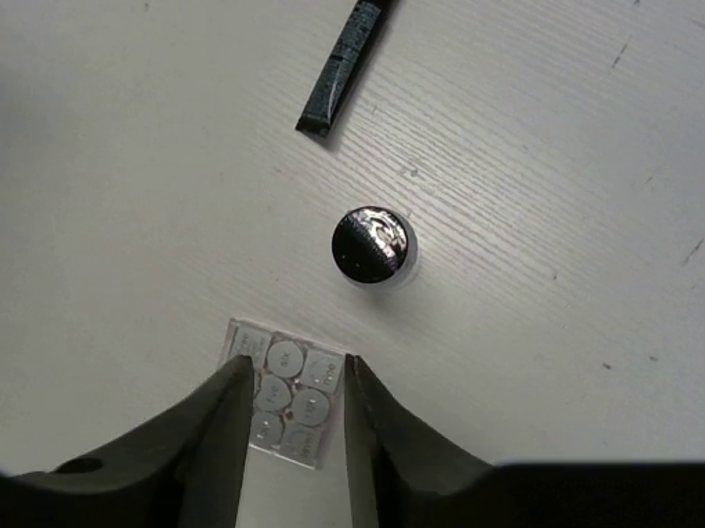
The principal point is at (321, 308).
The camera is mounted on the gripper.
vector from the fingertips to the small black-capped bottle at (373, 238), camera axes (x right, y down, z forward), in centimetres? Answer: 2.6, -4.3, 5.5
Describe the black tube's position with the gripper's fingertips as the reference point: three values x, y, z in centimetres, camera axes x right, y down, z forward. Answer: 3.1, -16.6, 12.7
